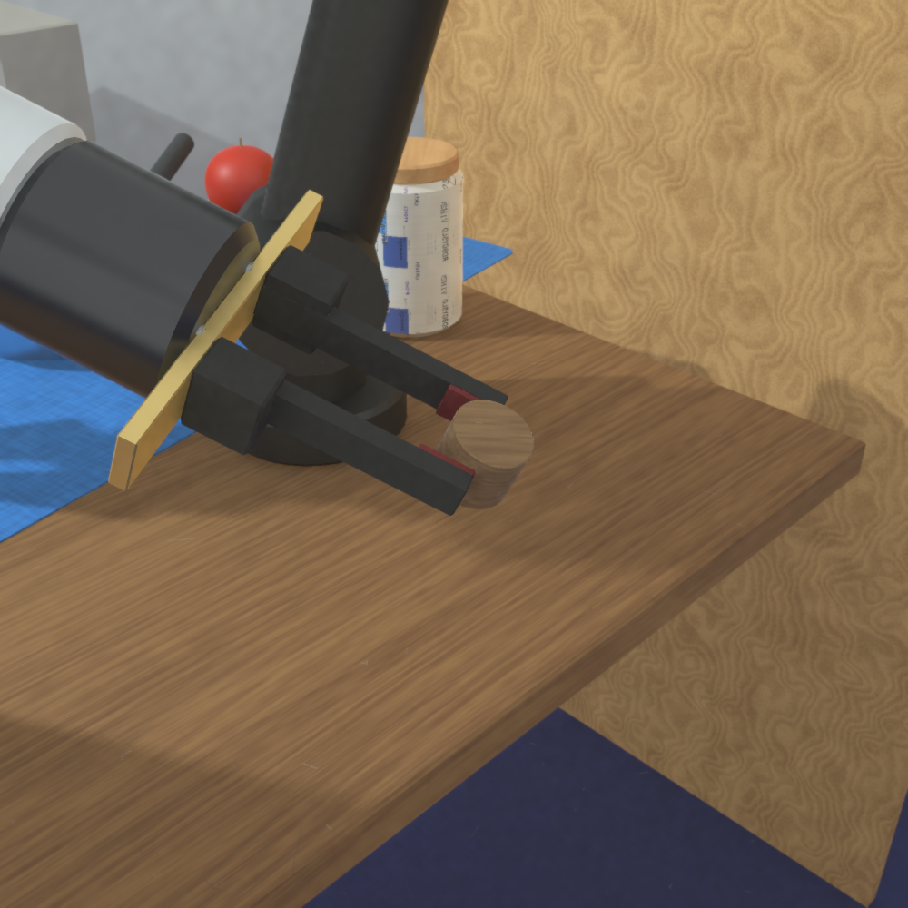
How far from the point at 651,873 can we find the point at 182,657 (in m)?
0.99

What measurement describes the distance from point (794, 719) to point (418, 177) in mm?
830

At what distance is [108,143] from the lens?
327.4 cm

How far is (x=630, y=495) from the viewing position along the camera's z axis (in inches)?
30.19

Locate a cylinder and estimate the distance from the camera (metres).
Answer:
[488,449], 0.351 metres

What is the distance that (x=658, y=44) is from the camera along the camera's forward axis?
1.16 meters

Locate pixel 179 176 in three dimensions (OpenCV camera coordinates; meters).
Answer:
(-0.794, -0.802, 3.350)

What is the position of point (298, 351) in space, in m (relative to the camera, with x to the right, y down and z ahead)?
(-0.102, -0.067, 0.756)

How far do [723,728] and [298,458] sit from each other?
87.8 centimetres

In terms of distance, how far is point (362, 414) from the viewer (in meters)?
0.79

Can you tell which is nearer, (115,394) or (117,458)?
(117,458)

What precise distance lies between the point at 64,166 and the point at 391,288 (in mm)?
610

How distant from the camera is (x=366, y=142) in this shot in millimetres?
709

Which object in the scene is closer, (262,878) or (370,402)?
(262,878)

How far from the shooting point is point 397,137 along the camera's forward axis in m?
0.72

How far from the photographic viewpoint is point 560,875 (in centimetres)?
143.7

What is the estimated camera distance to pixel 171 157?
3.842ft

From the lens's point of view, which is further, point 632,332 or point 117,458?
point 632,332
